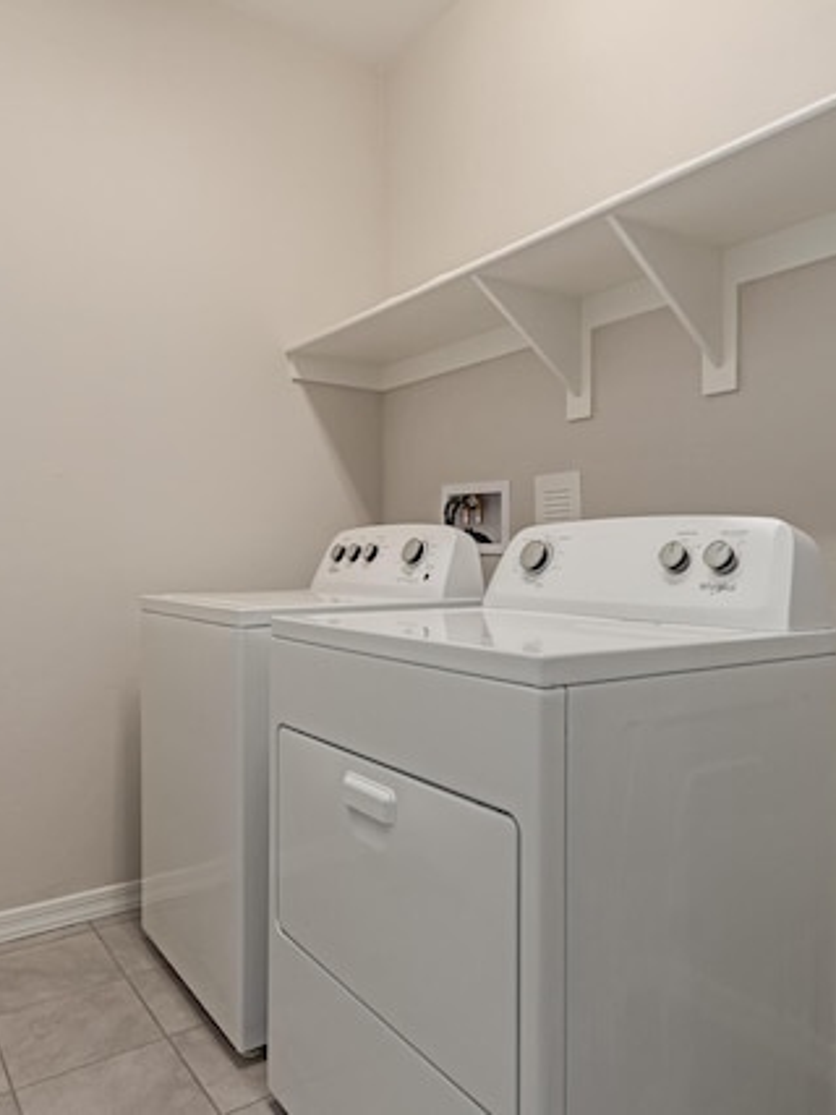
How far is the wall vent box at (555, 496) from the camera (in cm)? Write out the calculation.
Opposite edges: (558, 472), (558, 521)
True size ≈ 12.5 cm
Apparent size = 521 - 472 = 49 px
Focal length ≈ 800 px
Distance = focal length * true size / apparent size = 800 * 12.5 / 49 = 204.1 cm
